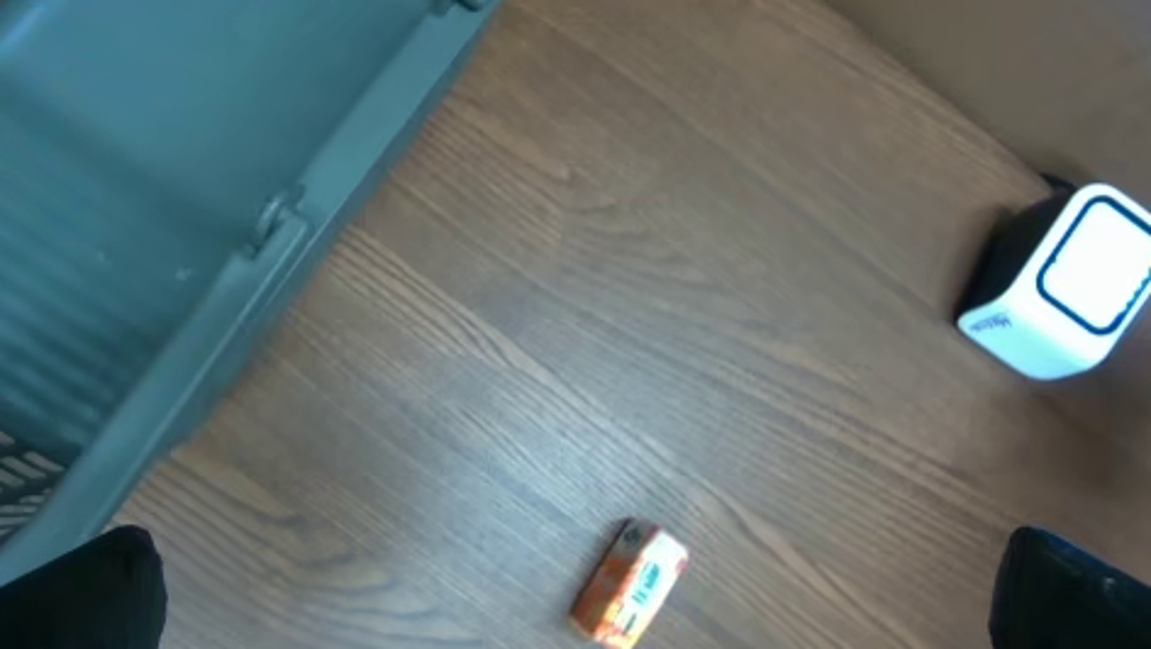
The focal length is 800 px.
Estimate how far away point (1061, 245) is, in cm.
55.4
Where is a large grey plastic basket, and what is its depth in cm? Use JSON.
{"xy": [125, 47], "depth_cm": 48.9}
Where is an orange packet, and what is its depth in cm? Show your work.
Pixel: (644, 559)
Opposite edges: (595, 640), (663, 530)
Apparent size = sqrt((663 - 595)^2 + (640 - 530)^2) = 129 px
True size: about 7.4 cm
Depth = focal length * true size / apparent size = 800 * 7.4 / 129 = 45.9 cm
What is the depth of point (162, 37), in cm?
49.5
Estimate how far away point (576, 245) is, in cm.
54.8
